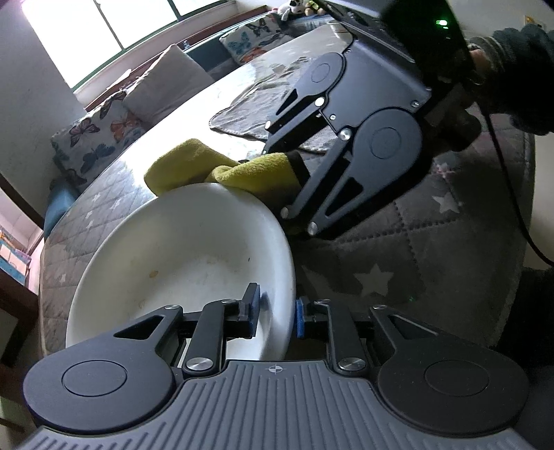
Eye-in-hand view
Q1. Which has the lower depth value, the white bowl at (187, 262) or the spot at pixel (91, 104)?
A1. The white bowl at (187, 262)

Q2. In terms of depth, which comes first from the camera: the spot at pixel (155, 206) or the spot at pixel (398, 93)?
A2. The spot at pixel (398, 93)

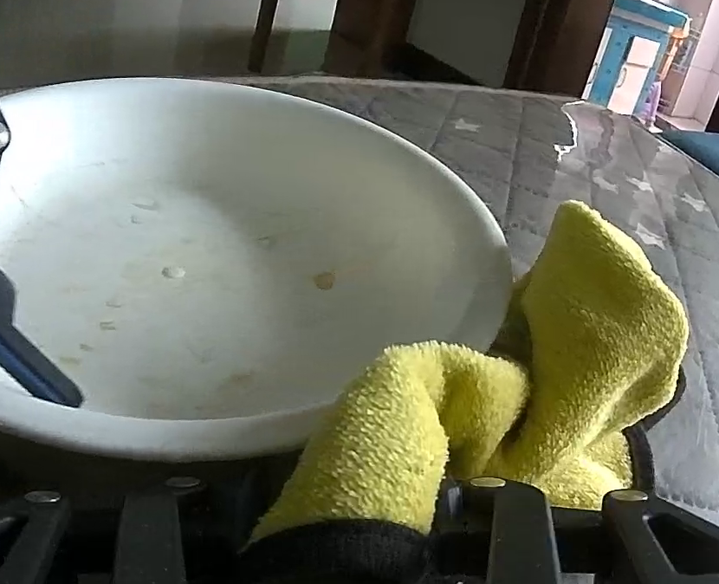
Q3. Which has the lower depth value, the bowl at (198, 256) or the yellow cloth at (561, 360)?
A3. The yellow cloth

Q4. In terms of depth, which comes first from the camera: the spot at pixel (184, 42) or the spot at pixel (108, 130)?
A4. The spot at pixel (108, 130)

